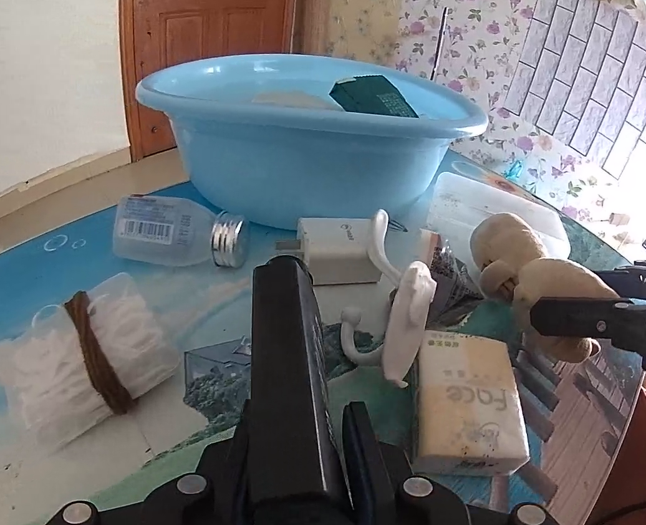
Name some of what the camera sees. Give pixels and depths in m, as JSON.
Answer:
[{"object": "banded cotton swab pack", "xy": [94, 357], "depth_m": 0.122}, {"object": "black bottle", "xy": [290, 394], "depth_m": 0.097}, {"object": "toy", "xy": [530, 264], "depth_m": 0.184}, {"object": "dark green packet", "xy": [371, 95], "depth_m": 0.245}, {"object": "silver cap", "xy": [227, 240], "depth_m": 0.201}, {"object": "light blue basin", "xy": [300, 170], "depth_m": 0.202}]

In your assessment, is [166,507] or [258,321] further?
[258,321]

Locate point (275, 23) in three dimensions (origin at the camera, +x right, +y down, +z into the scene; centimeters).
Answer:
(-21.1, -119.9, 162.9)

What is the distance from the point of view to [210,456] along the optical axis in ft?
0.28

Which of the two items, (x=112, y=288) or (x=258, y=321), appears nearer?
(x=258, y=321)

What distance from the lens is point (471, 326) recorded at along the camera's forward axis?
20.3 cm

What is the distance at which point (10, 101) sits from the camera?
0.97 metres

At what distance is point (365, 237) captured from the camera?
8.43 inches

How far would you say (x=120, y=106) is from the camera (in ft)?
4.41

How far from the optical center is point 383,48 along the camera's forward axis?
4.960ft

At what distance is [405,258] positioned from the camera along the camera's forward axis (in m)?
0.25

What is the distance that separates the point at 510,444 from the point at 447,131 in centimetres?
15.1

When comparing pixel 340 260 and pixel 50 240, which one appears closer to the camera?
pixel 340 260

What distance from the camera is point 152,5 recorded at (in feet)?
3.85

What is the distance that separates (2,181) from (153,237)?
1493 millimetres

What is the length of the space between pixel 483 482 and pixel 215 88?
1.159ft

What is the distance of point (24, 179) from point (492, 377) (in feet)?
5.48

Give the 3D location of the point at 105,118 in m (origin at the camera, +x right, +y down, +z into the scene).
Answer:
(-0.877, -0.624, 1.321)
